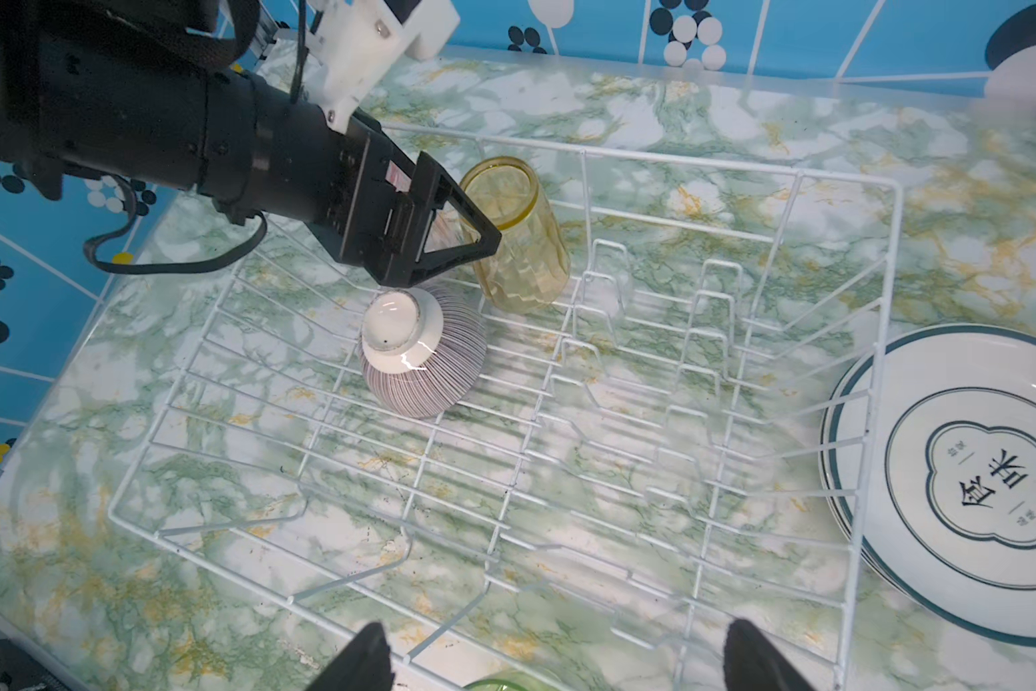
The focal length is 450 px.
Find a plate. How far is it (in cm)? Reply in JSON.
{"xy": [1014, 471], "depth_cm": 28.0}
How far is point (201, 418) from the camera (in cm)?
45.4
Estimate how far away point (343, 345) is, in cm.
44.9
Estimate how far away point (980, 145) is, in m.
0.379
